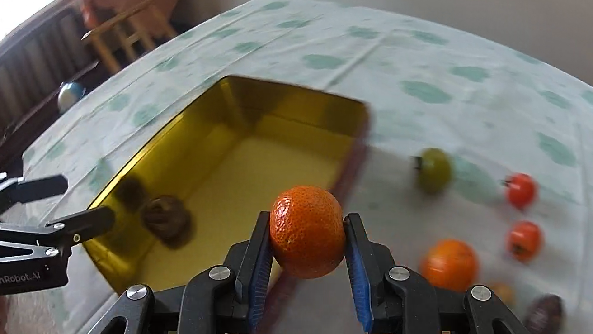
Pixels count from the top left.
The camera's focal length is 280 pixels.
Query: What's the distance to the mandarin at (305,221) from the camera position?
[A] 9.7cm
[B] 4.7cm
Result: [A]
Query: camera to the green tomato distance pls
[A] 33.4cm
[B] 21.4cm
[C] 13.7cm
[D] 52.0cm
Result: [B]
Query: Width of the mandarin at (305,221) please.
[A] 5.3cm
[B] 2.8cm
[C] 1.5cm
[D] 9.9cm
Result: [B]
